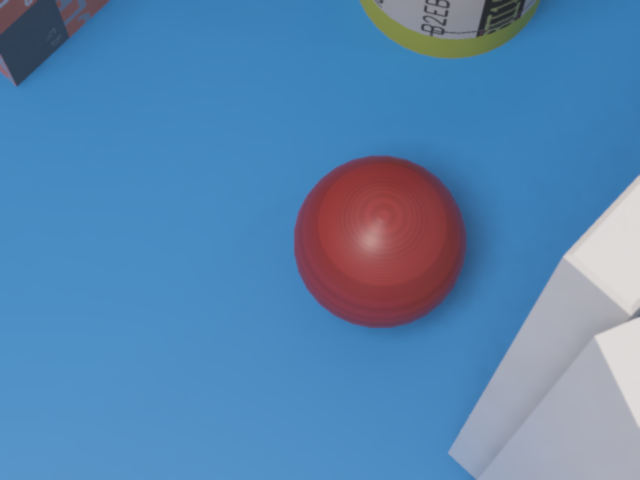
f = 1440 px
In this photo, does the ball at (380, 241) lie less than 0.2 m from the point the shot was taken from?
no
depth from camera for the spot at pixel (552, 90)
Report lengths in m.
0.462
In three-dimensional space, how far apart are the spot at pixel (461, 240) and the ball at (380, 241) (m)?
0.028
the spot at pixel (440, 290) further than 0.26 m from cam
yes
